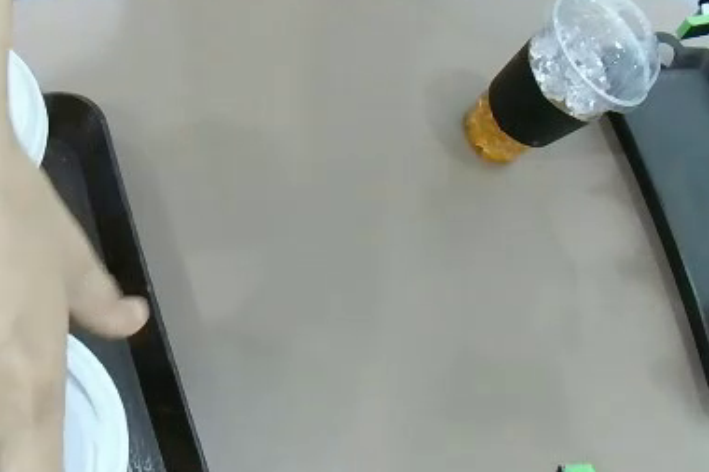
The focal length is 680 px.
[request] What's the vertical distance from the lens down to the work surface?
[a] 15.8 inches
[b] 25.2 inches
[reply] a
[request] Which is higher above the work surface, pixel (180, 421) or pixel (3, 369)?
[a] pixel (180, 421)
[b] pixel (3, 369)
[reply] b
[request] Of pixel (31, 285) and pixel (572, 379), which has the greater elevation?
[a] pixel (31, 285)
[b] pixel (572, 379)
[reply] a
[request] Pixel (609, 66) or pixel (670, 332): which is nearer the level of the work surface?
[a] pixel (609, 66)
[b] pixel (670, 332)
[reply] b
